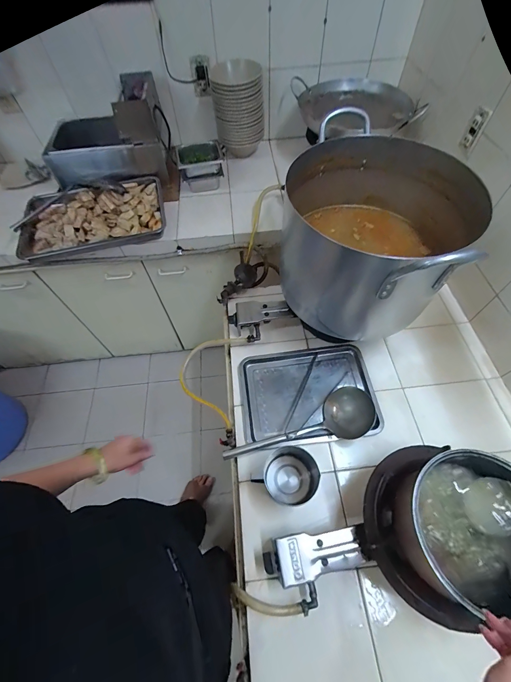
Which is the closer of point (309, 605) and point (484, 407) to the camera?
point (309, 605)

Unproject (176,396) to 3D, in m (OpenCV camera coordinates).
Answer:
(-0.418, 0.293, 1.566)

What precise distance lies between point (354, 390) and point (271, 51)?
1112 millimetres

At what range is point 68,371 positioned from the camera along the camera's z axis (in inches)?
66.02

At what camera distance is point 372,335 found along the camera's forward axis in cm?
76.6

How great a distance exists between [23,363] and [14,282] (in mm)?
699

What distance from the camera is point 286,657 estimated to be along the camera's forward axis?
0.603 m

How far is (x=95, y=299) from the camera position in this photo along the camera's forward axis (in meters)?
1.271

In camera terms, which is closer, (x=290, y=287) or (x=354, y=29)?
(x=290, y=287)

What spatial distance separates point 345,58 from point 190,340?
1.332 meters

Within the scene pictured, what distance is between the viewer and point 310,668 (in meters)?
0.588

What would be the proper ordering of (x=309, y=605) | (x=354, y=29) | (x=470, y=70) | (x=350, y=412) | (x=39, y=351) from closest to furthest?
(x=309, y=605) → (x=350, y=412) → (x=470, y=70) → (x=354, y=29) → (x=39, y=351)

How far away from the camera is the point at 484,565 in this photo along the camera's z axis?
50.3 centimetres

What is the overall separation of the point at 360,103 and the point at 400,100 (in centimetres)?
15.3

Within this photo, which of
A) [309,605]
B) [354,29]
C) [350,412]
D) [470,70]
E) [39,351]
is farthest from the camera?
[39,351]

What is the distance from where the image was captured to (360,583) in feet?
2.125

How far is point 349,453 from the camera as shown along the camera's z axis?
0.788 metres

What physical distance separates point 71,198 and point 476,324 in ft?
4.811

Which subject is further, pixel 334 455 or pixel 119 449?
pixel 334 455

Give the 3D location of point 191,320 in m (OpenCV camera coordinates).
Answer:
(-0.316, -0.099, 1.453)

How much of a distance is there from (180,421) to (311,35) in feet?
5.323

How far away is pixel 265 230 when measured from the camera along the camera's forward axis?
42.10 inches

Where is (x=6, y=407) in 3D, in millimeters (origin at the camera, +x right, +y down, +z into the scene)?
(-1123, 302, 1330)
